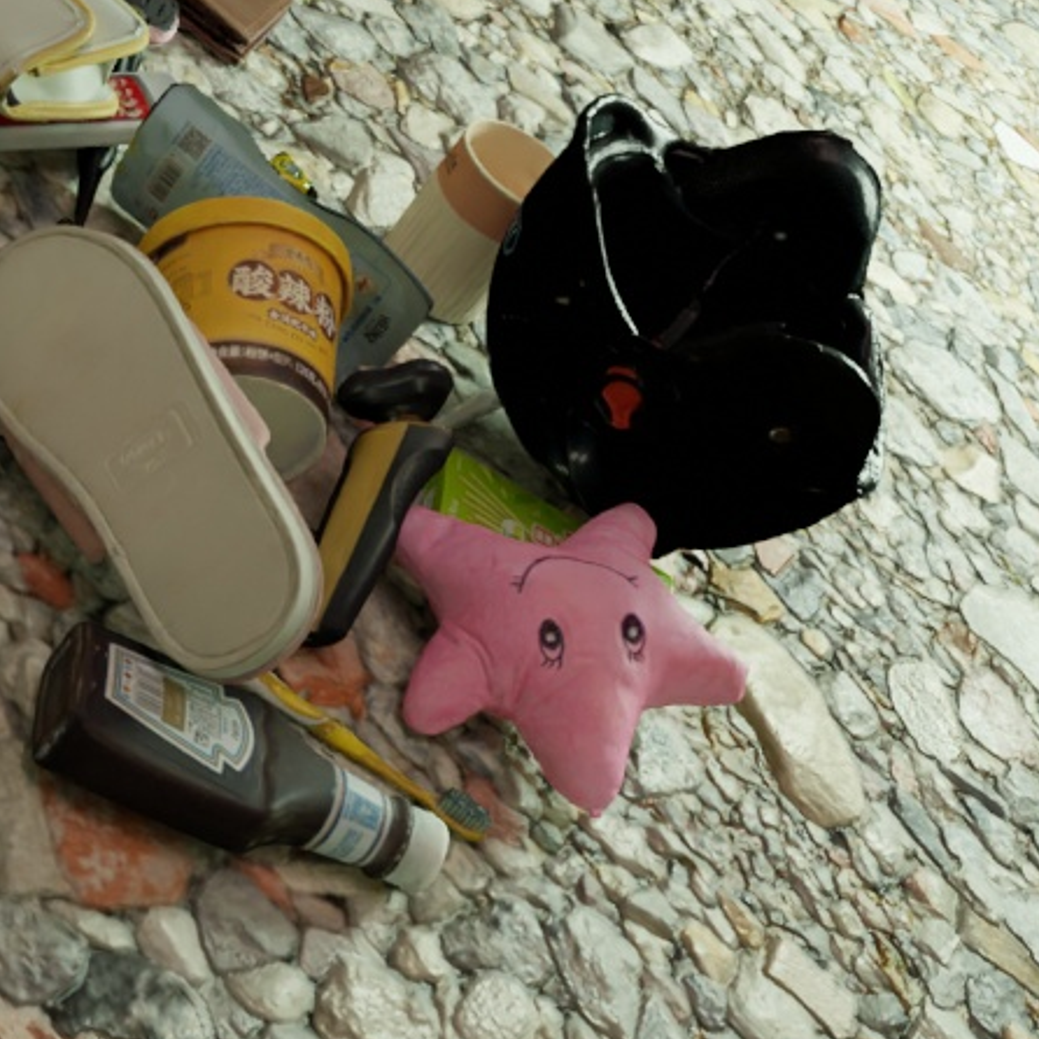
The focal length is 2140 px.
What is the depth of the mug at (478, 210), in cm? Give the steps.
Edges: (523, 131), (432, 319)
Real size: about 13.1 cm
Apparent size = sqrt((523 - 432)^2 + (319 - 131)^2) = 209 px
Distance = focal length * real size / apparent size = 2140 * 13.1 / 209 = 134.1 cm
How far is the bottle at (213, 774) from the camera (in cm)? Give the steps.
Edges: (40, 687), (446, 858)
Real size: about 19.5 cm
Apparent size = sqrt((446 - 40)^2 + (858 - 687)^2) = 441 px
Distance = focal length * real size / apparent size = 2140 * 19.5 / 441 = 94.6 cm
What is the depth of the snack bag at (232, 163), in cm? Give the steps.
Edges: (137, 128), (414, 335)
Real size: about 19.3 cm
Apparent size = sqrt((414 - 137)^2 + (335 - 128)^2) = 346 px
Distance = focal length * real size / apparent size = 2140 * 19.3 / 346 = 119.4 cm
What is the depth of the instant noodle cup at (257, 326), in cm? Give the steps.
Edges: (160, 216), (313, 465)
Real size: about 15.2 cm
Apparent size = sqrt((313 - 160)^2 + (465 - 216)^2) = 292 px
Distance = focal length * real size / apparent size = 2140 * 15.2 / 292 = 111.4 cm
